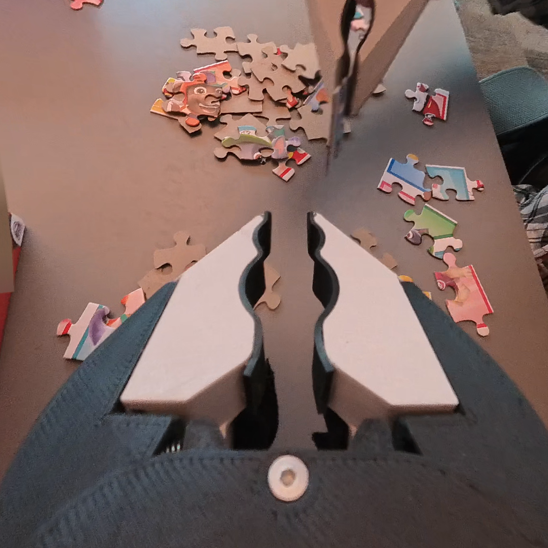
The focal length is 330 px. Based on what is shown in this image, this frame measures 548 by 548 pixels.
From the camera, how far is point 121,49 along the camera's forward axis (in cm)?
27.7

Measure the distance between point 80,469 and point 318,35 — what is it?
17.6cm

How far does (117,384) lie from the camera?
0.231ft

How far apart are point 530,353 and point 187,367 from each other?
0.256 meters

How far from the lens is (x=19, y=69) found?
260 millimetres

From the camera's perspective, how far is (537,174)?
1.692 ft

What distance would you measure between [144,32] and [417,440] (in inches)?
14.45

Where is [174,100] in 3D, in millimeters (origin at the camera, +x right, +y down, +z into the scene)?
(-79, -142, 258)

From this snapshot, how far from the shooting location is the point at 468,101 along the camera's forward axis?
30.1 centimetres

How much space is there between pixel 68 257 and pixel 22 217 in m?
0.044

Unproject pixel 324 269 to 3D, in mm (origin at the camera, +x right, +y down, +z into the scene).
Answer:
(16, -2, 100)

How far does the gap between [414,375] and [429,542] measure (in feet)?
0.096

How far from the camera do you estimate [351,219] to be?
0.247 m

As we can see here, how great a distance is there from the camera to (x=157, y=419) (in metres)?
0.064

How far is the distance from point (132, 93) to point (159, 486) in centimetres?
29.6

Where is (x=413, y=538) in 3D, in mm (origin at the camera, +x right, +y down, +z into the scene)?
(19, 35, 45)

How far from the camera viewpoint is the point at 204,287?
0.094 meters

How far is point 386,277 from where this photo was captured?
95 mm
